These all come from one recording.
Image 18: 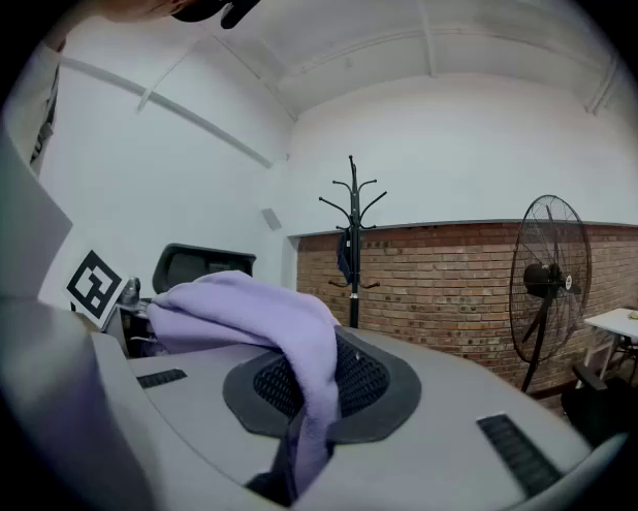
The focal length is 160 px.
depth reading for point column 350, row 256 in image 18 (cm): 81.2
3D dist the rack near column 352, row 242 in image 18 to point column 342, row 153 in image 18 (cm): 92.8
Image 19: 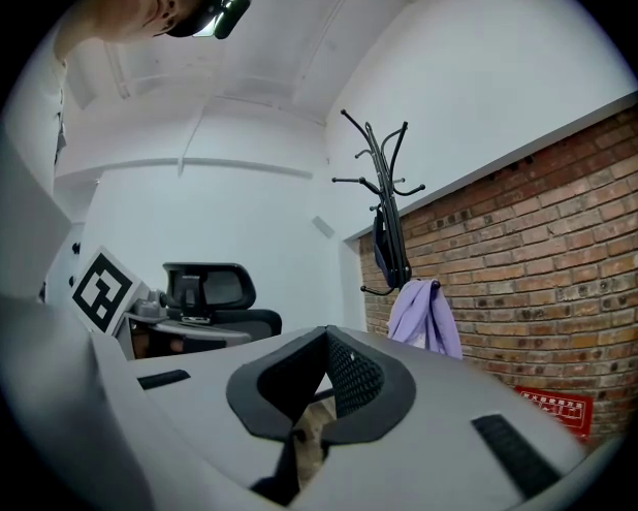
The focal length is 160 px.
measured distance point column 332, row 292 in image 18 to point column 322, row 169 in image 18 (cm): 110.7
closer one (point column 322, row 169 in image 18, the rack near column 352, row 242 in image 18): rack near column 352, row 242 in image 18
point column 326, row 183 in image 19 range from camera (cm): 145.8
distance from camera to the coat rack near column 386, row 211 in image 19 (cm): 48.5
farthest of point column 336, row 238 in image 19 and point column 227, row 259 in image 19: point column 336, row 238 in image 19
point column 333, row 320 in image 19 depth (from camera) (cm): 125.9
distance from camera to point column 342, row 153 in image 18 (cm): 121.6
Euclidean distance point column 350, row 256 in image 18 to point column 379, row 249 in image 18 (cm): 44.7
